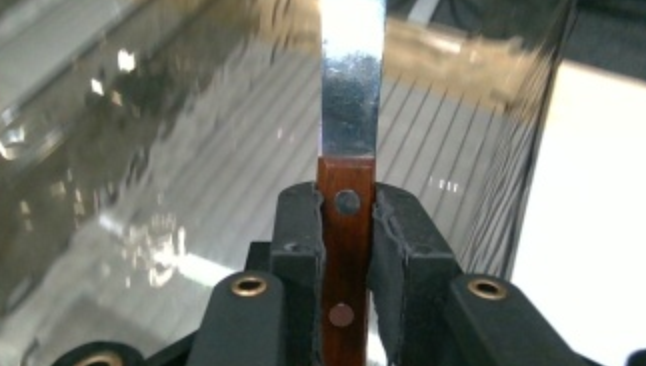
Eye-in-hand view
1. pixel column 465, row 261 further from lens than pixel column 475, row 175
no
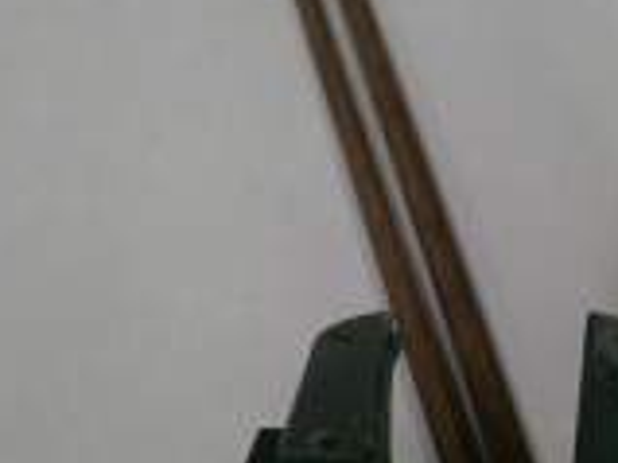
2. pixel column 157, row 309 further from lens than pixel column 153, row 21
no
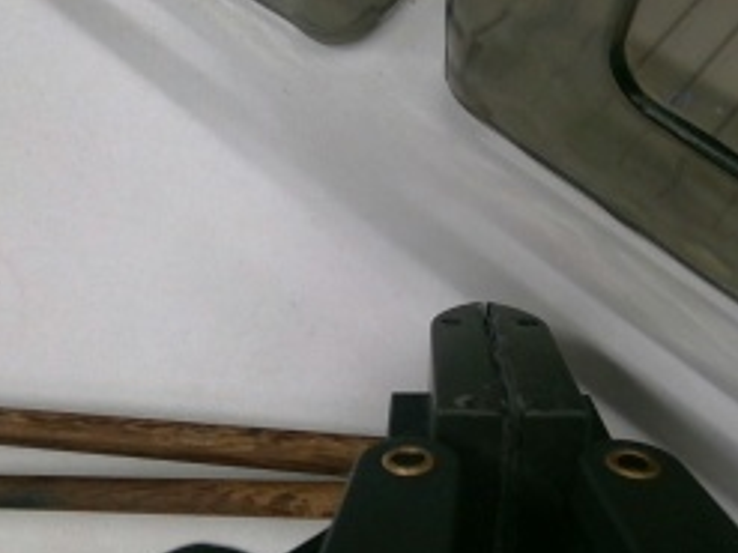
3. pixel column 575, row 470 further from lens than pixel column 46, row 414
no
